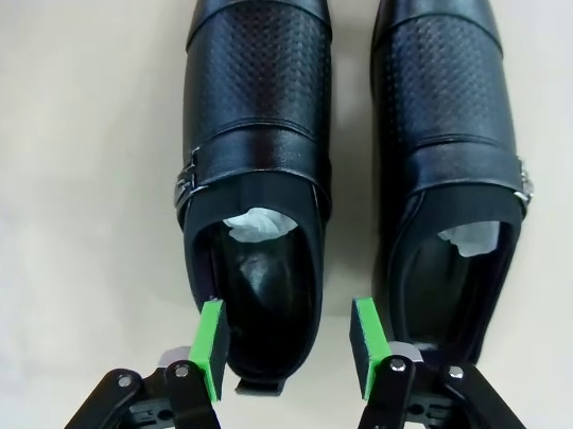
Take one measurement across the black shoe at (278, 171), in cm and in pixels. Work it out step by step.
Actual size ≈ 7.1 cm
Edge pixels: (183, 171), (330, 171)
Apparent size = 330 − 183 = 147 px
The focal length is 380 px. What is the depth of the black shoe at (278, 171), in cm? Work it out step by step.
Distance = focal length × actual size ÷ apparent size = 380 × 7.1 ÷ 147 = 18.4 cm
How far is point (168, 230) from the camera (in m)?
0.269
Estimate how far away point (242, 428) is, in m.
0.328
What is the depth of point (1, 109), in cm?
24.5
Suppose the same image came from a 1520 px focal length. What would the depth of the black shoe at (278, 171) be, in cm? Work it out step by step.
Distance = focal length × actual size ÷ apparent size = 1520 × 7.1 ÷ 147 = 73.4 cm
